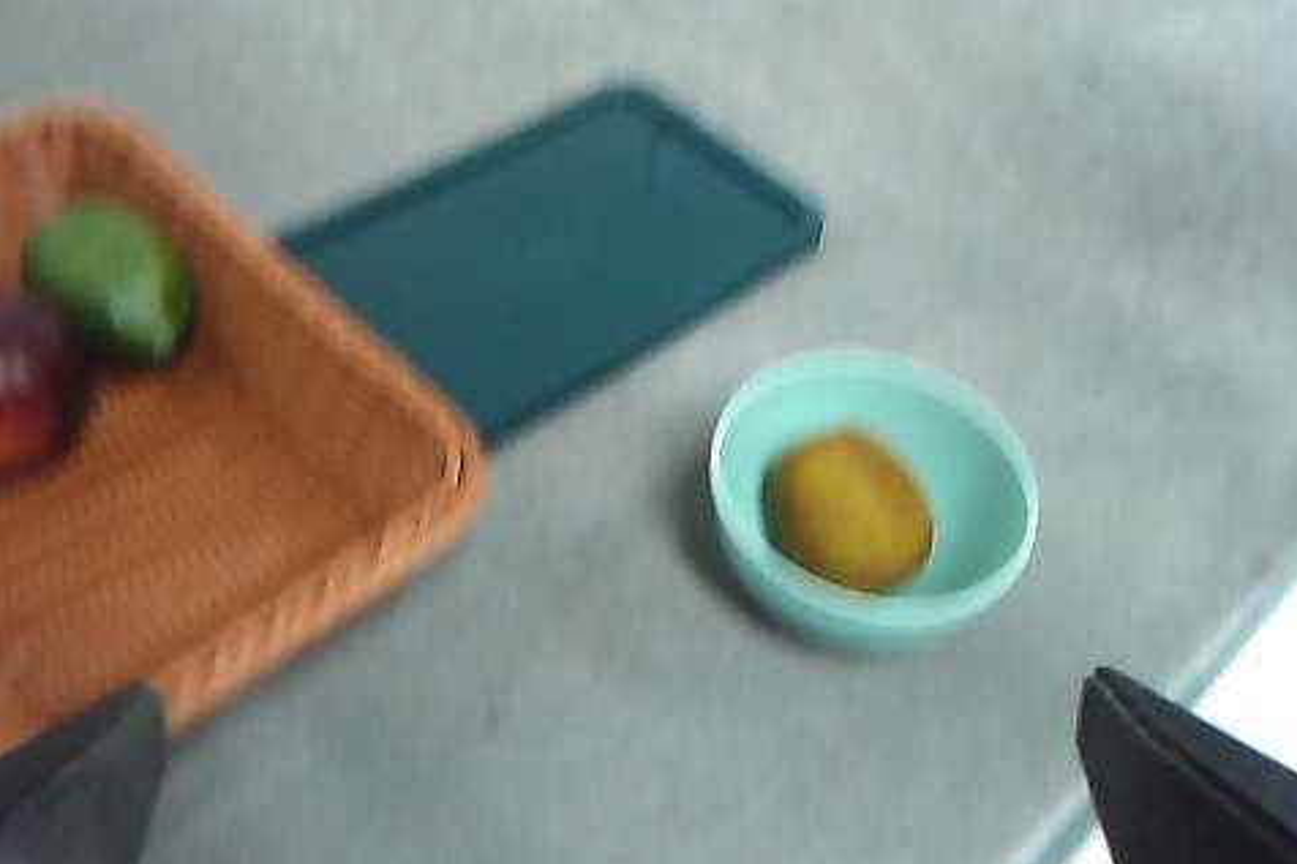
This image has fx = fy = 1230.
2cm: is the green fruit at (102, 260) wider than that? Write 1 for yes and 0 for no. -> 1
What distance separates the basket from the camera? (Unit: centimeters) Round it. Digits only. -> 48
Please tell me the depth of the green fruit at (102, 260) as seen from the camera. (Unit: centimeters) Round it. Digits only. -> 49
how long is the thing, the green fruit at (102, 260)
(Unit: centimeters) Round it. Digits only. -> 7
How far is the basket at (246, 491) to the green fruit at (102, 260)? (Unit: centimeters) Round it. Digits only. -> 11
